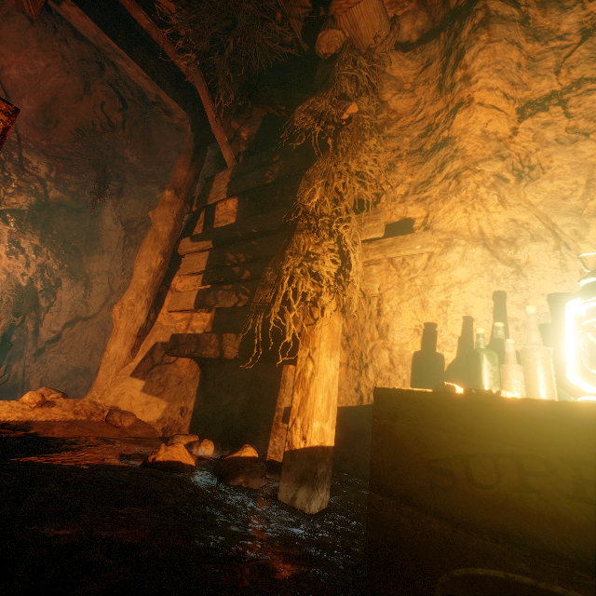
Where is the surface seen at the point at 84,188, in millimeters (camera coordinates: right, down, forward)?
(-4202, -2151, 5859)

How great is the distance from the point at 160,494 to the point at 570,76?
3.53m

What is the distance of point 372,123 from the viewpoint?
8.59 feet

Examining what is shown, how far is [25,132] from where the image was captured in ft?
16.0

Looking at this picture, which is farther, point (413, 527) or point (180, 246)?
point (180, 246)

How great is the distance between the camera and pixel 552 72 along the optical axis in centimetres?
216

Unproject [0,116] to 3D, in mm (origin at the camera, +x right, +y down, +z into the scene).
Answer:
(-1267, -771, 1269)

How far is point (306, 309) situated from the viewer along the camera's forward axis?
2.07 metres

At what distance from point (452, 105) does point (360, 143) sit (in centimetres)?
79

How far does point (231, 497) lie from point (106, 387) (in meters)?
2.47

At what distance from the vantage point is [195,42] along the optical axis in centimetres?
372

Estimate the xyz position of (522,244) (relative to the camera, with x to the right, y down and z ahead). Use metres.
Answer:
(1.57, -0.37, 2.07)

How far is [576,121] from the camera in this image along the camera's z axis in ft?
6.68

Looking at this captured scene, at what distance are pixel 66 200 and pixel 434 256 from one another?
7056mm

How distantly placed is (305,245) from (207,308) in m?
1.87

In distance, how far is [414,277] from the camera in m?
2.38

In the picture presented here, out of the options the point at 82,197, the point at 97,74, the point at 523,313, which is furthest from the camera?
the point at 82,197

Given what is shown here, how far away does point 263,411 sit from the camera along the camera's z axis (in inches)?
111

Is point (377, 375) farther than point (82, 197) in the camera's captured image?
No

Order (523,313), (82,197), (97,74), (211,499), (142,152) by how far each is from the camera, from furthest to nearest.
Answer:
1. (82,197)
2. (142,152)
3. (97,74)
4. (523,313)
5. (211,499)

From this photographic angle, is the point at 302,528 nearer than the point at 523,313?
Yes

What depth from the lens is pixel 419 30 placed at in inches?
109

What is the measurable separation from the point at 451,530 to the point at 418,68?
3.51 meters
